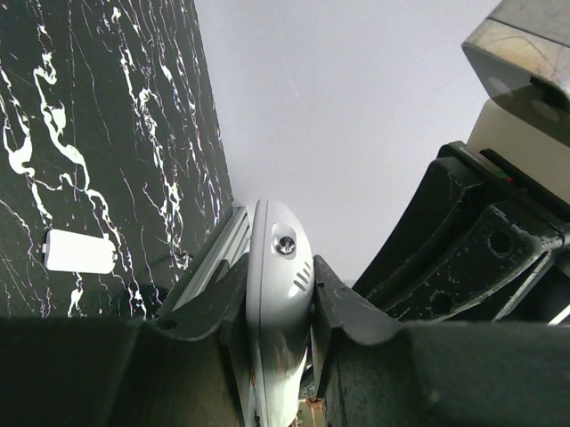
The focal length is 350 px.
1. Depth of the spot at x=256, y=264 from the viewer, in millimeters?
93 millimeters
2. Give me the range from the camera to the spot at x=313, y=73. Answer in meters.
0.647 meters
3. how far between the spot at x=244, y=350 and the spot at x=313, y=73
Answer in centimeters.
64.3 centimeters
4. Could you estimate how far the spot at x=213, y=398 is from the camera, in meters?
0.060 meters
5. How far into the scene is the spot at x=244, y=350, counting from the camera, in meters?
0.082 meters
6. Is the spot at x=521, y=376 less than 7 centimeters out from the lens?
yep
